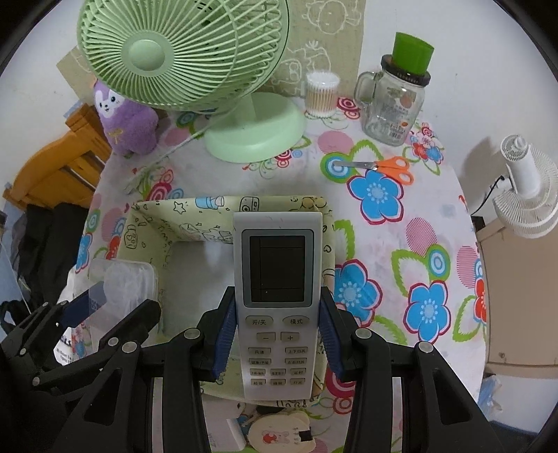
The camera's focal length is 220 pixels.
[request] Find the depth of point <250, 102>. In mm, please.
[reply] Roughly 276 millimeters.
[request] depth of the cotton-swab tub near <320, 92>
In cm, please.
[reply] Roughly 28.0 centimeters.
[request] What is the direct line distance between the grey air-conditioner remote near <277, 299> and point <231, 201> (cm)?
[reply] Roughly 9.7 centimeters.
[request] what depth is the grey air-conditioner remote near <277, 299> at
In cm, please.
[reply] Roughly 10.6 centimeters.
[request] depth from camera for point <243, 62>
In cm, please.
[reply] Roughly 13.0 centimeters.
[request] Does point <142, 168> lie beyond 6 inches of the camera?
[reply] Yep.
